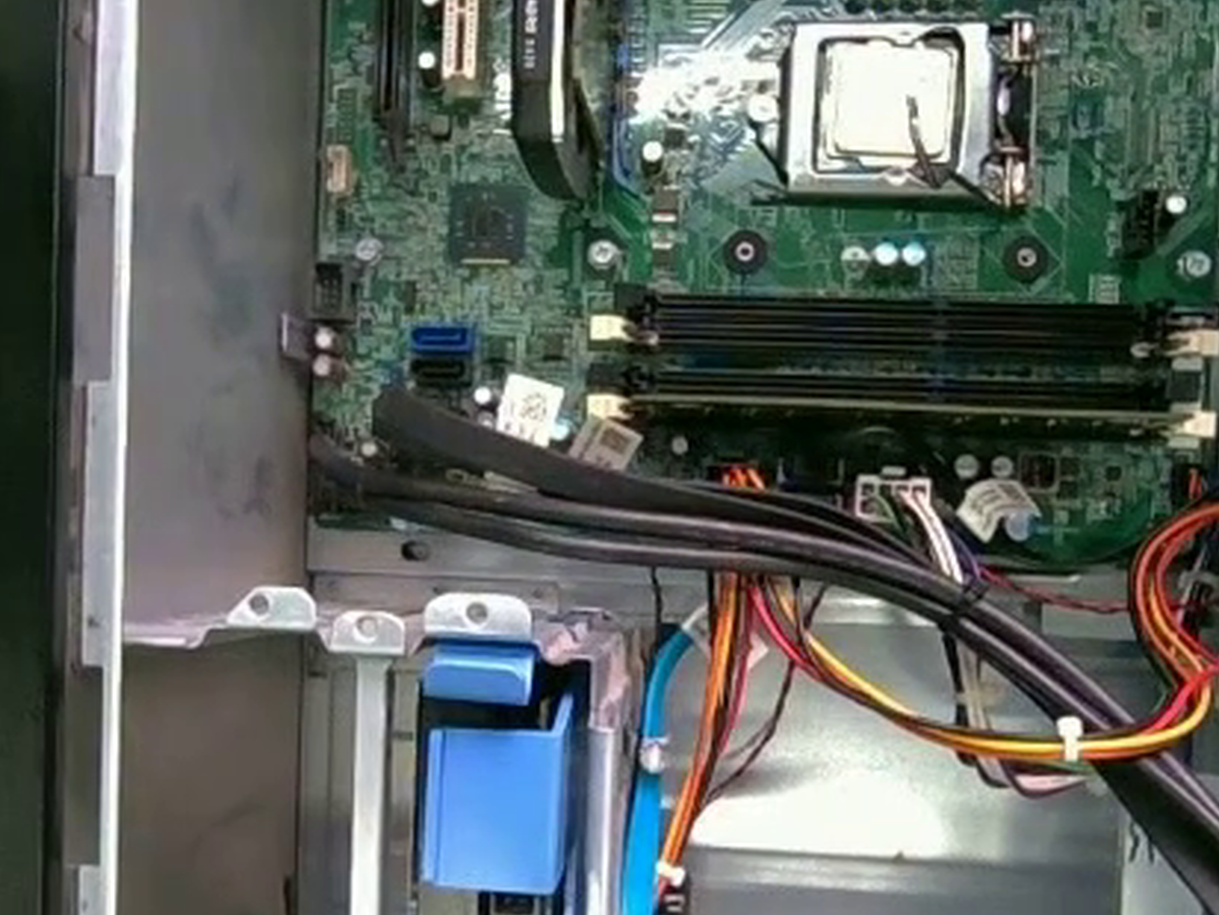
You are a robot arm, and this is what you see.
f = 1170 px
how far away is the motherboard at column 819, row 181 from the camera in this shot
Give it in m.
0.312 meters
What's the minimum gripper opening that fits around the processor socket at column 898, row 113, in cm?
4.6 centimeters
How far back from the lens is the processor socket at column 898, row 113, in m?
0.307 meters
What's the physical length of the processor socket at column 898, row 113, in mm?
65 millimeters
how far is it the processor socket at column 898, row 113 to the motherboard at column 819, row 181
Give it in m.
0.027 meters
